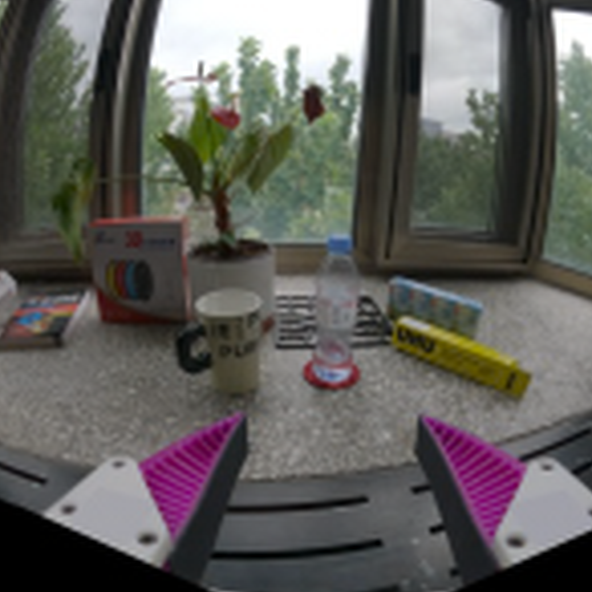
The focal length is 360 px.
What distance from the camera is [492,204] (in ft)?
3.42

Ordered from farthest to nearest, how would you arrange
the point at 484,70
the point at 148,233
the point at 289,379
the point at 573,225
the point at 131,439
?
the point at 573,225, the point at 484,70, the point at 148,233, the point at 289,379, the point at 131,439

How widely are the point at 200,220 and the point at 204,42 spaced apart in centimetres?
52.7

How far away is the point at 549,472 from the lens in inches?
3.19

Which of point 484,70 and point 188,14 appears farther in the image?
point 484,70

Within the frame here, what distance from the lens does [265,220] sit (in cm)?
100.2

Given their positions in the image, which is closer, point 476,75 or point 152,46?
point 152,46

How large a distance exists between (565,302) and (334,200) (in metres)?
0.78

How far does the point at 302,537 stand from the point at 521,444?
305 mm

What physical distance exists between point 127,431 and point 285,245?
0.71m

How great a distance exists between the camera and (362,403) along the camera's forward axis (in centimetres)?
47.7

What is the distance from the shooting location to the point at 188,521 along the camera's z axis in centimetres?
8.0

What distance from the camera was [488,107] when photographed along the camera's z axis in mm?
907

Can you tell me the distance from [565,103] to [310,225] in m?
1.02

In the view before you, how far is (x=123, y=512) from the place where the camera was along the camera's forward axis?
74 millimetres

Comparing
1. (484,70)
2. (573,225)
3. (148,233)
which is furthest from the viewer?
(573,225)

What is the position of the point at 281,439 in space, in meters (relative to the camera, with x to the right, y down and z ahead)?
(-0.020, 0.175, 0.408)

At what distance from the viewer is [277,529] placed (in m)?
0.29

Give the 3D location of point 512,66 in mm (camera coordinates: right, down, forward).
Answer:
(709, -778, 834)

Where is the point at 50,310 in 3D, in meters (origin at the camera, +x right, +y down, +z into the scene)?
(-0.571, 0.036, 0.670)

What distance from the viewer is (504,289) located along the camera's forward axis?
3.099ft

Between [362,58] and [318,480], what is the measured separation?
3.347ft
